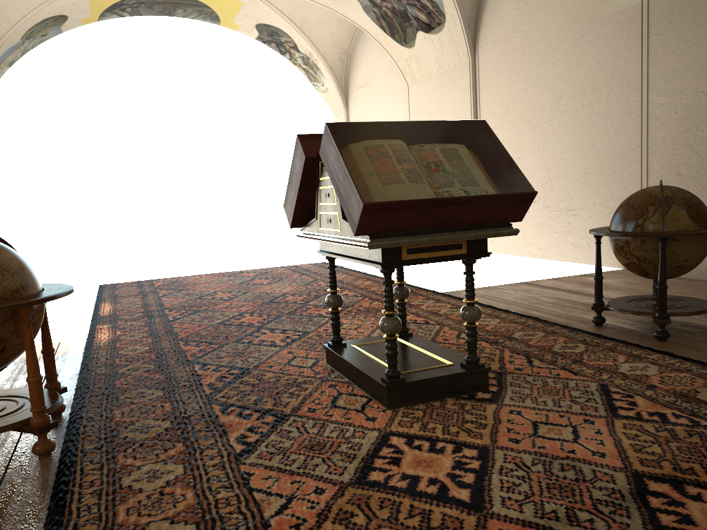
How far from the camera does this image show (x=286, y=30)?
1895 centimetres

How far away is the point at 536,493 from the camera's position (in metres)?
2.92

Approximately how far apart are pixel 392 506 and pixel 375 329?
3749 mm

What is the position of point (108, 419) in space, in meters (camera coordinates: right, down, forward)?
(-1.72, 1.00, 4.30)

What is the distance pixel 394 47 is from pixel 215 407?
13380mm

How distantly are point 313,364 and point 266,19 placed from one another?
634 inches

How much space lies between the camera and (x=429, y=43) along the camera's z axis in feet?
47.0

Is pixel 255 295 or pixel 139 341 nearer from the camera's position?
pixel 139 341

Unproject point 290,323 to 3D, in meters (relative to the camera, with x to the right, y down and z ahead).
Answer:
(-0.74, 0.54, 7.19)

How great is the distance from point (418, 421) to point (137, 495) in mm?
1707

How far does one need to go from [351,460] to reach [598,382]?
207 cm

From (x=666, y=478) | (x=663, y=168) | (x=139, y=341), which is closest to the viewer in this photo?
(x=666, y=478)

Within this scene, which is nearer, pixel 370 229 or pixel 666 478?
pixel 666 478

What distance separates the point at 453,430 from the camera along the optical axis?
373 cm

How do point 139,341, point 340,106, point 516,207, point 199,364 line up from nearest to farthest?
1. point 516,207
2. point 199,364
3. point 139,341
4. point 340,106

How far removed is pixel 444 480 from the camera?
309cm

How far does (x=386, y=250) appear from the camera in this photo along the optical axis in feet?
13.1

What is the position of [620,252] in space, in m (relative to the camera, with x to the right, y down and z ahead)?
(2.56, -0.24, 5.86)

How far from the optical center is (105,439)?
3.92 metres

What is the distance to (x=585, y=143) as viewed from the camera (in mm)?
10494

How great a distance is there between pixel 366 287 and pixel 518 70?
5.71 metres

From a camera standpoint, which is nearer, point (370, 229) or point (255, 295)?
point (370, 229)

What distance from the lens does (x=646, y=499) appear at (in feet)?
9.19
